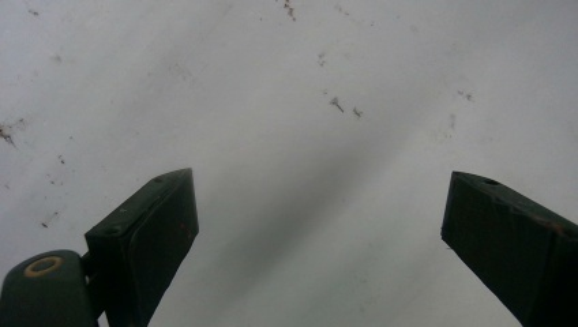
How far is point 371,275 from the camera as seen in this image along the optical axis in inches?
7.08

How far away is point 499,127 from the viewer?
0.565 ft

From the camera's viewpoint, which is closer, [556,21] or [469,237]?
[469,237]

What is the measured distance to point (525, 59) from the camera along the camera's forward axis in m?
0.167

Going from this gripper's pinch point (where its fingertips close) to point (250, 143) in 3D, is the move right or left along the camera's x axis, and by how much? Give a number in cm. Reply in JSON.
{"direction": "left", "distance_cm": 3.0}

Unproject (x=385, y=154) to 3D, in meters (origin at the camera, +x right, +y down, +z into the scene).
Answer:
(0.054, -0.005, 0.167)

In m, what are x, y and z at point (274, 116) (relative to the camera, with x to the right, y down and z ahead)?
(-0.008, -0.025, 0.154)

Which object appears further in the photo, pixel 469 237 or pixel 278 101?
pixel 278 101

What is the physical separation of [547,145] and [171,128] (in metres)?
0.217

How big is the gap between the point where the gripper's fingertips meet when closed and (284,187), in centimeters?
5.1

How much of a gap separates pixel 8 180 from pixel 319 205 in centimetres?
15.6

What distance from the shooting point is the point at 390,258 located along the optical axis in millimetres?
179

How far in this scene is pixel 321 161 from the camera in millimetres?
163

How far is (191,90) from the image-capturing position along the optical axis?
146 mm

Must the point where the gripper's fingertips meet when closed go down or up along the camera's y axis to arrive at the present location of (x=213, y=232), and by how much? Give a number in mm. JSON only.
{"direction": "down", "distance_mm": 30}

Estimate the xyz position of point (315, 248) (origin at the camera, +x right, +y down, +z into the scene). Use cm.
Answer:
(1.5, 4.9, 17.2)

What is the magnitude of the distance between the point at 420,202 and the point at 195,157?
0.429ft

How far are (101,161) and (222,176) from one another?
0.060 m

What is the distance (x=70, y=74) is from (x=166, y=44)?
1.85 inches

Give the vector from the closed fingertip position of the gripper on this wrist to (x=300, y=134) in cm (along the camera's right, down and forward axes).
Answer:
(-0.4, -2.4, 4.5)

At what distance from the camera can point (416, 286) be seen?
185 mm

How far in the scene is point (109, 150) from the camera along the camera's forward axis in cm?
14.7

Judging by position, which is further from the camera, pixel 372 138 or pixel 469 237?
pixel 372 138

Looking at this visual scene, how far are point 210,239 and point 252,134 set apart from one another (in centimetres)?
6.3

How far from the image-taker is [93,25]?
0.442 ft
